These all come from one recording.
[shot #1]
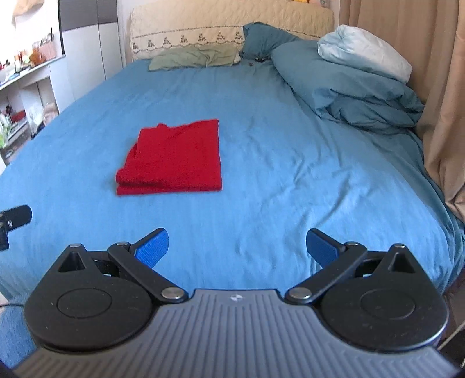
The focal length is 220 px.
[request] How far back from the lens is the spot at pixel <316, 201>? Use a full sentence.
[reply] The depth of the spot at pixel <316, 201> is 0.452 m.
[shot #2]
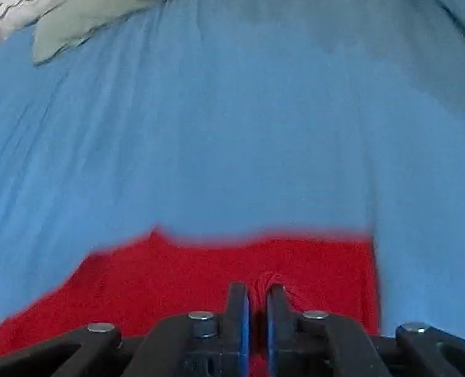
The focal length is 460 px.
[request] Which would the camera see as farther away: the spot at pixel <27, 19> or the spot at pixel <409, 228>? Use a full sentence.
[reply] Of the pair the spot at pixel <27, 19> and the spot at pixel <409, 228>, the one farther out is the spot at pixel <27, 19>.
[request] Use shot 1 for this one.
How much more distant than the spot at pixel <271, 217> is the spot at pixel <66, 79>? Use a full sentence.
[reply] The depth offset of the spot at pixel <66, 79> relative to the spot at pixel <271, 217> is 0.525 m.
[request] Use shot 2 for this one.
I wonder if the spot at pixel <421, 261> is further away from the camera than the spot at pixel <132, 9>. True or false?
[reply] false
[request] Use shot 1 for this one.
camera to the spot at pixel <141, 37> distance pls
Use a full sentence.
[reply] Measured from the camera, the spot at pixel <141, 37> is 1.421 m away.
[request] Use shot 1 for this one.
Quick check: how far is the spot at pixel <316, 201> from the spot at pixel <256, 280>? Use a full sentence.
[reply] As the crow flies, the spot at pixel <316, 201> to the spot at pixel <256, 280> is 0.228 m.
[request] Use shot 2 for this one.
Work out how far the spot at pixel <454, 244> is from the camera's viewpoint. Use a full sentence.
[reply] From the lens, the spot at pixel <454, 244> is about 0.375 m away.
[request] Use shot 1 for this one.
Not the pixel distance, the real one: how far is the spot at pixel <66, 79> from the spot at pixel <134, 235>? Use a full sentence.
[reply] The spot at pixel <66, 79> and the spot at pixel <134, 235> are 1.339 m apart.
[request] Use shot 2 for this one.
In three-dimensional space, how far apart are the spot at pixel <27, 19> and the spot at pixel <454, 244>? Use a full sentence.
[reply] The straight-line distance between the spot at pixel <27, 19> and the spot at pixel <454, 244> is 1.518 m.
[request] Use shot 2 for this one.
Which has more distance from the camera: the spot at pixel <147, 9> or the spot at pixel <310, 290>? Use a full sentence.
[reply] From the camera's viewpoint, the farther of the spot at pixel <310, 290> and the spot at pixel <147, 9> is the spot at pixel <147, 9>.
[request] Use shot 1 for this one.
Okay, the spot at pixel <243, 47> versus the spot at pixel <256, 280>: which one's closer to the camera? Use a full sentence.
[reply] Comparing the spot at pixel <243, 47> and the spot at pixel <256, 280>, the smaller distance from the camera belongs to the spot at pixel <256, 280>.
